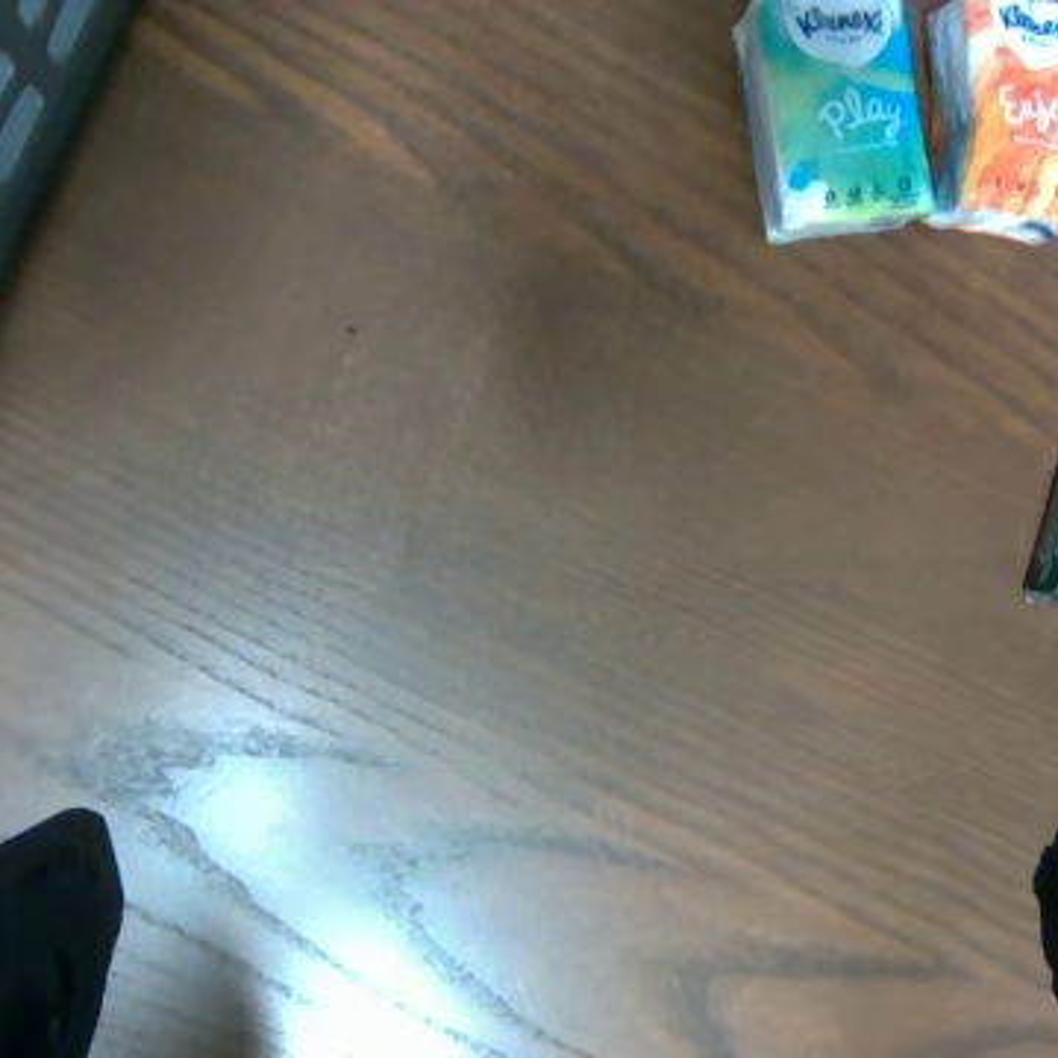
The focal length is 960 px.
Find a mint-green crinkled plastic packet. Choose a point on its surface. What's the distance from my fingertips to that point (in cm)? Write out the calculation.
Where the fingertips would meet: pixel (562, 869), depth ≈ 9.5 cm
Mint-green crinkled plastic packet: pixel (830, 57), depth ≈ 29.9 cm
Forward = object depth − fingertip depth = 29.9 − 9.5 = 20.4 cm
Right of the fingertips ≈ 8.2 cm
Down from the fingertips ≈ -18.3 cm
Straight-line distance = √(forward² + right² + down²) = √(20.4² + 8.2² + (-18.3)²) = 28.6 cm
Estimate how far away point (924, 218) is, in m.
0.314
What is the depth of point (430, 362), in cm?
31.8
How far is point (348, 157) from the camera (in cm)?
31.3
